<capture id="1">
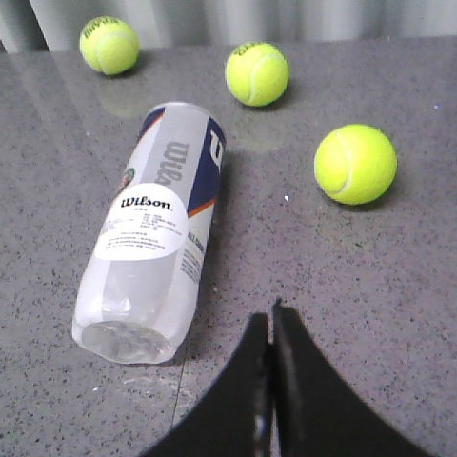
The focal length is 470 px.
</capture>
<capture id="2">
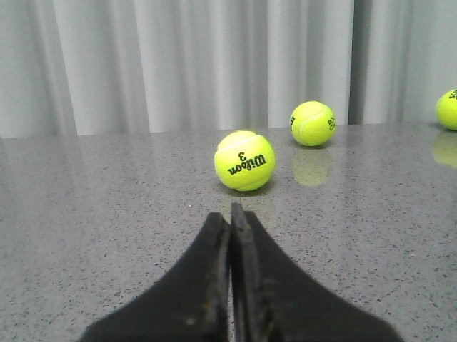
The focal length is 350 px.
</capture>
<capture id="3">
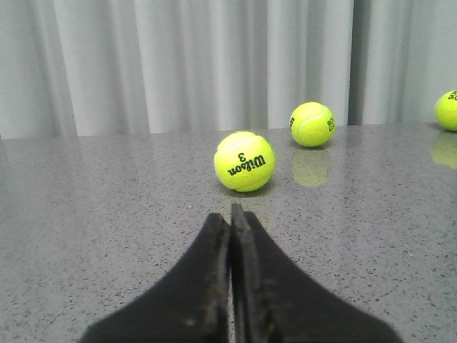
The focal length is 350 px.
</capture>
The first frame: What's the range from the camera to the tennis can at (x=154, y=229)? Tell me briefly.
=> Depth: 12.0 in.
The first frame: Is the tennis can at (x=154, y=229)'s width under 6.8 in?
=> Yes
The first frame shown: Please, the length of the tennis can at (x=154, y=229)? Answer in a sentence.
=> It's about 8.4 in long.
